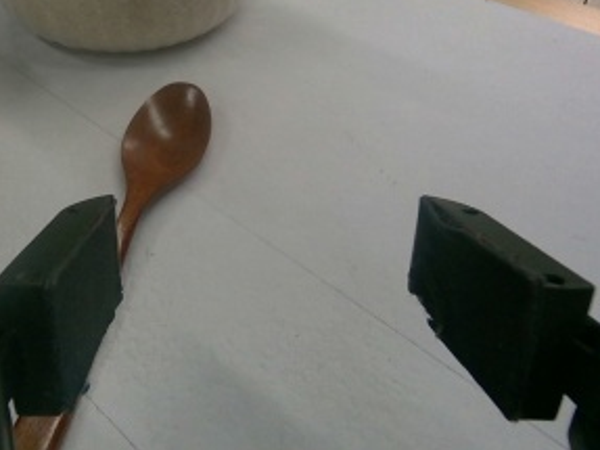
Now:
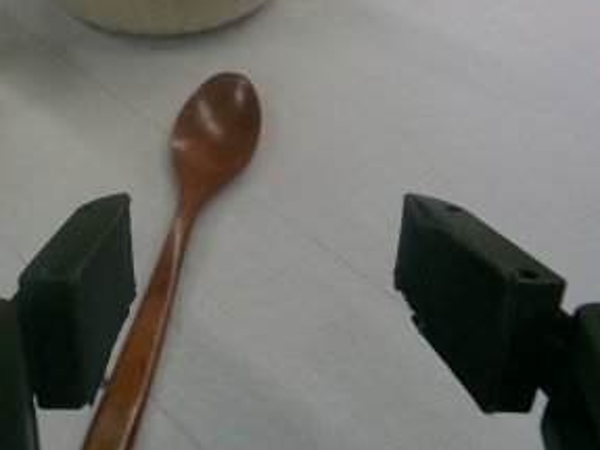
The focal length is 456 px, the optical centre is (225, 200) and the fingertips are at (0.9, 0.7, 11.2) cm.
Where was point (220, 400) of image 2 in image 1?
[157, 396]
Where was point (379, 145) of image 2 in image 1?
[328, 150]
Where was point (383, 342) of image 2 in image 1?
[328, 335]
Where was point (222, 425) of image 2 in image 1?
[158, 422]
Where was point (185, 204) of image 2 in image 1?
[130, 202]
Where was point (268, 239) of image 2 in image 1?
[215, 238]
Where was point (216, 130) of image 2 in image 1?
[165, 134]
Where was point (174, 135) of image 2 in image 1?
[125, 140]
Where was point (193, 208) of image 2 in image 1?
[139, 207]
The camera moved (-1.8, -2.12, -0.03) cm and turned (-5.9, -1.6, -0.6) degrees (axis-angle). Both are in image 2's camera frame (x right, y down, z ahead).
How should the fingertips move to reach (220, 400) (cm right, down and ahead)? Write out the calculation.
In image 1: (157, 396)
Lens distortion: small
Corrected for the turn = (157, 396) rotated by (5.9, 1.6, 0.6) degrees = (171, 341)
Disparity in y = 341 − 400 = -59 px
Pixels from centre = 341 − 200 = 141 px
Depth = (focal length × move down − pixels from centre × move ahead) ÷ disparity = (456 × (-2.12) − 141 × (-0.03)) ÷ (-59) = (-966.72 − (-4.23)) ÷ (-59) = -962.49 ÷ (-59) = 16.3 cm
Right of the camera = (x − centre x) × depth ÷ focal length = (220 − 225) × 16.3 ÷ 456 = -0.2 cm
Down from the camera = (y − centre y) × depth ÷ focal length = (400 − 200) × 16.3 ÷ 456 = 7.1 cm
From the fingertips = (right, down, depth) − fingertips = (-0.2, 7.1, 16.3) − (0.9, 0.7, 11.2) = (-1.1, 6.4, 5.1) cm
Between the fingers? no
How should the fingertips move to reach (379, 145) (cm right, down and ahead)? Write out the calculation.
In image 1: (328, 150)
Lens distortion: small
Corrected for the turn = (328, 150) rotated by (5.9, 1.6, 0.6) degrees = (344, 102)
Disparity in y = 102 − 145 = -43 px
Pixels from centre = 102 − 200 = -98 px
Depth = (focal length × move down − pixels from centre × move ahead) ÷ disparity = (456 × (-2.12) − (-98) × (-0.03)) ÷ (-43) = (-966.72 − 2.94) ÷ (-43) = -969.66 ÷ (-43) = 22.6 cm
Right of the camera = (x − centre x) × depth ÷ focal length = (379 − 225) × 22.6 ÷ 456 = 7.6 cm
Down from the camera = (y − centre y) × depth ÷ focal length = (145 − 200) × 22.6 ÷ 456 = -2.7 cm
From the fingertips = (right, down, depth) − fingertips = (7.6, -2.7, 22.6) − (0.9, 0.7, 11.2) = (6.7, -3.4, 11.4) cm
Between the fingers? no
